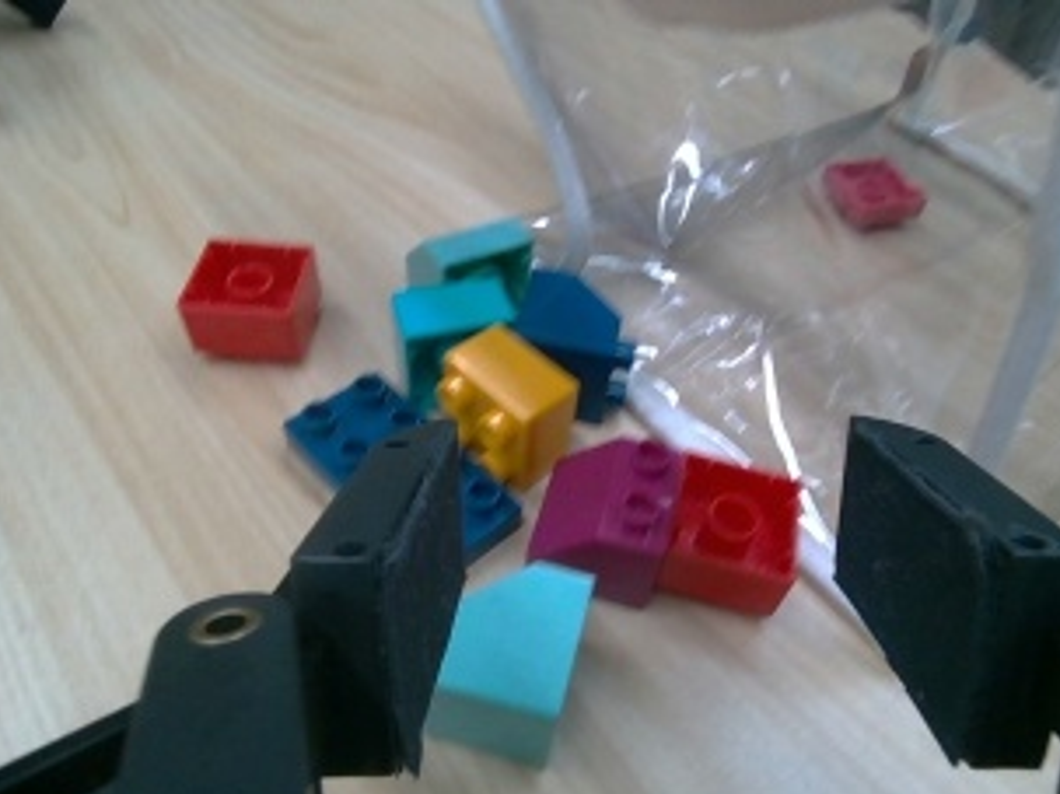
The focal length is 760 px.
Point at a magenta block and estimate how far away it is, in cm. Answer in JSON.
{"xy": [603, 529], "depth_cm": 17.4}
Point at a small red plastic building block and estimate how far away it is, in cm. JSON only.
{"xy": [250, 299], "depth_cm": 22.0}
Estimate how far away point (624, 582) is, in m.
0.185
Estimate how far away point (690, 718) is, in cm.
17.7
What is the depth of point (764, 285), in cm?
28.5
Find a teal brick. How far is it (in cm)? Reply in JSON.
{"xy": [523, 620], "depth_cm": 15.4}
